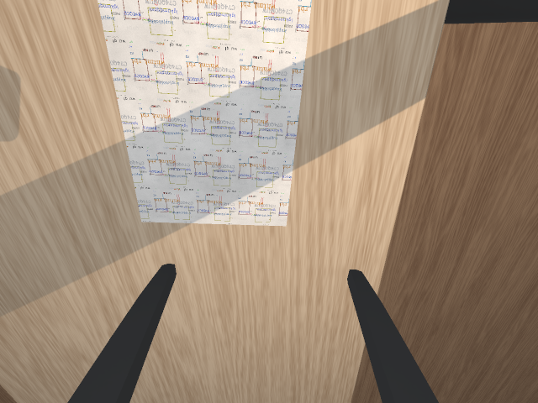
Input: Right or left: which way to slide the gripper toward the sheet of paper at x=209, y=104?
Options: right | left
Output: left
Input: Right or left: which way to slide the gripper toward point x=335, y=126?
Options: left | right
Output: right
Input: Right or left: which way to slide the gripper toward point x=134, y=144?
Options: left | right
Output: left
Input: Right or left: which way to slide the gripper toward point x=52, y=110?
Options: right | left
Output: left
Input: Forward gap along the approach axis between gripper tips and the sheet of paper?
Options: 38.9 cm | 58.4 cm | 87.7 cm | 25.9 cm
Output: 25.9 cm
